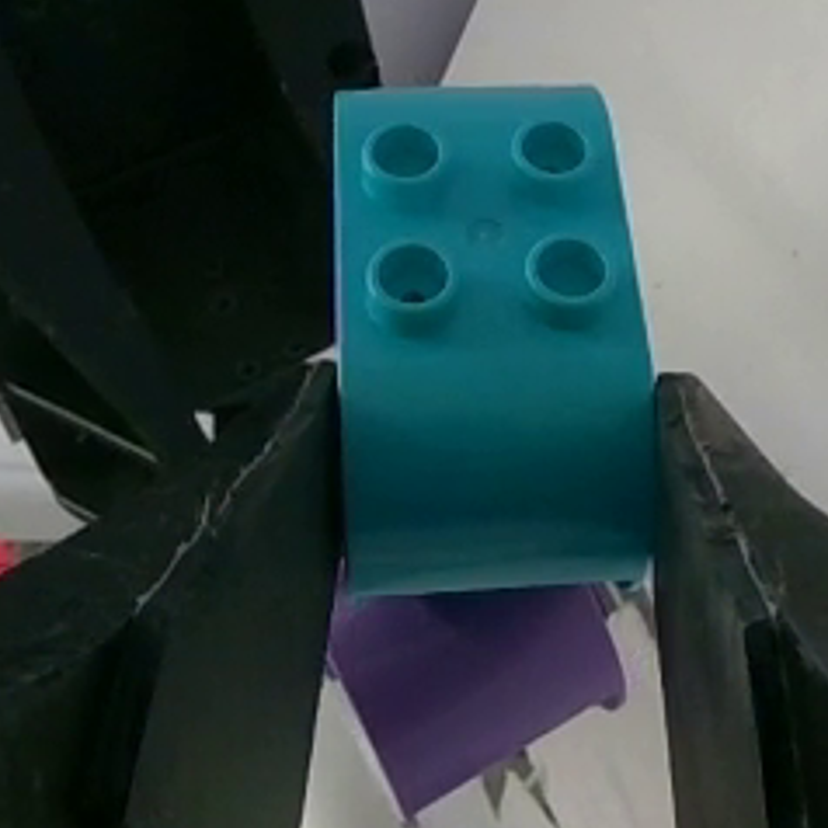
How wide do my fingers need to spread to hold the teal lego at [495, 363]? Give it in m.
Approximately 0.031 m.

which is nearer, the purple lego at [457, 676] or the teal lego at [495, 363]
Going with the teal lego.

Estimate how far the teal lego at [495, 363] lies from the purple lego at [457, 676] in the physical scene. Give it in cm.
I'd say 4.6 cm.

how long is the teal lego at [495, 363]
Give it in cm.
It comes to about 5.5 cm.

